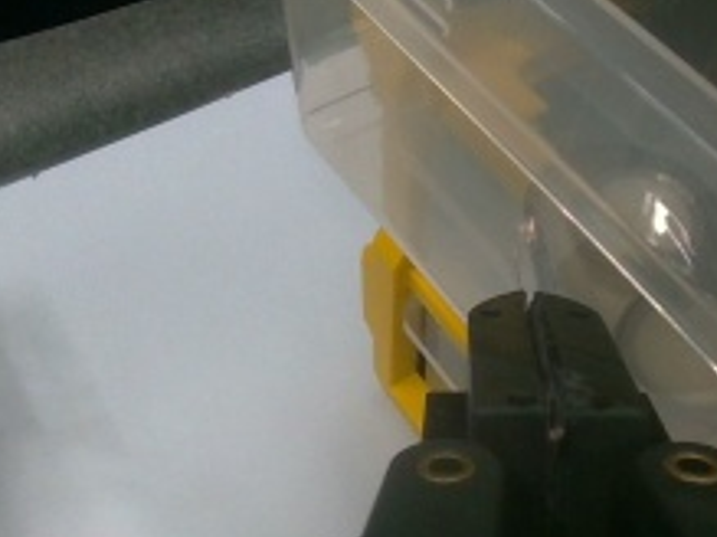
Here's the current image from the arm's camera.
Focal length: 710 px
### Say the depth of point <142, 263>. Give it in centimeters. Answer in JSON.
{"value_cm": 41.2}

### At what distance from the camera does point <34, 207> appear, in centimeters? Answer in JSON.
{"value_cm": 43.5}

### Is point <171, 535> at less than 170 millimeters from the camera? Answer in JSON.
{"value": false}

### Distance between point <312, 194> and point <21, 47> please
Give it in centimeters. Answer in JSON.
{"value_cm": 134.3}

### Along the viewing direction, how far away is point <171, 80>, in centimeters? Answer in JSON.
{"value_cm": 150.3}

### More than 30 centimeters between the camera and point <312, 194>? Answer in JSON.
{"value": true}

